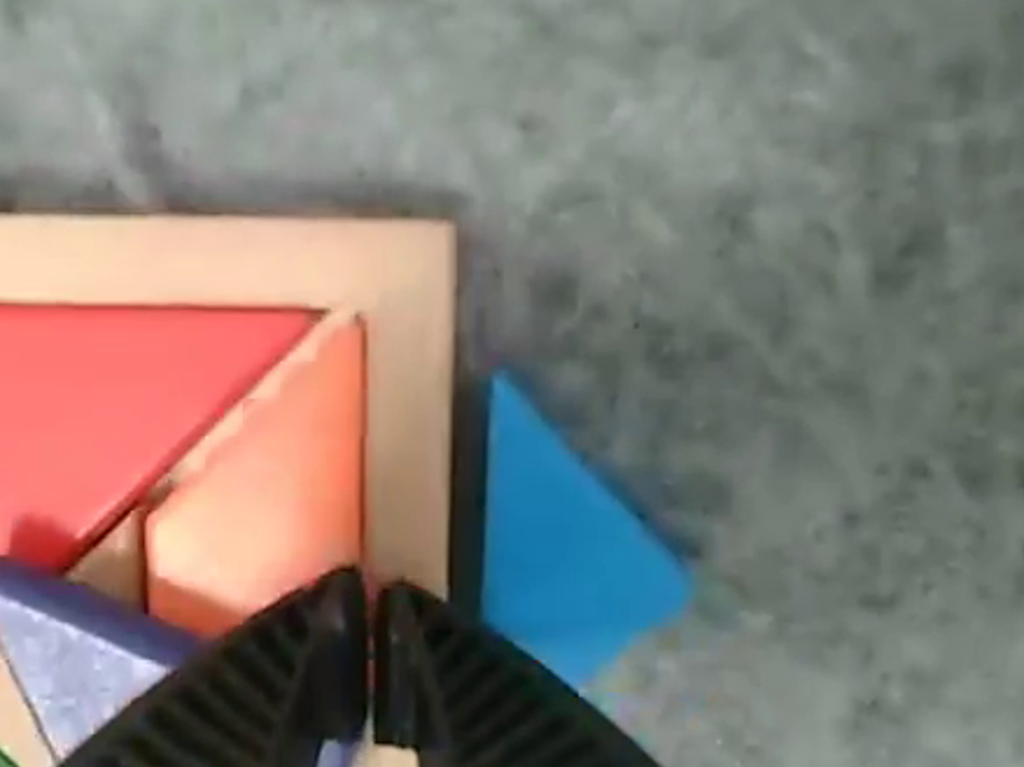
How far is the purple triangle at column 68, row 658 from where the picture was taken? Answer in a sentence.
Answer:
It's roughly 119 mm from the lens.
Estimate how far from the lens the orange triangle at column 278, row 493 is. Tell me briefly.
Answer:
Depth: 120 mm.
I'm wondering whether the orange triangle at column 278, row 493 is less wide than 40 mm. Yes or no?
Answer:
Yes
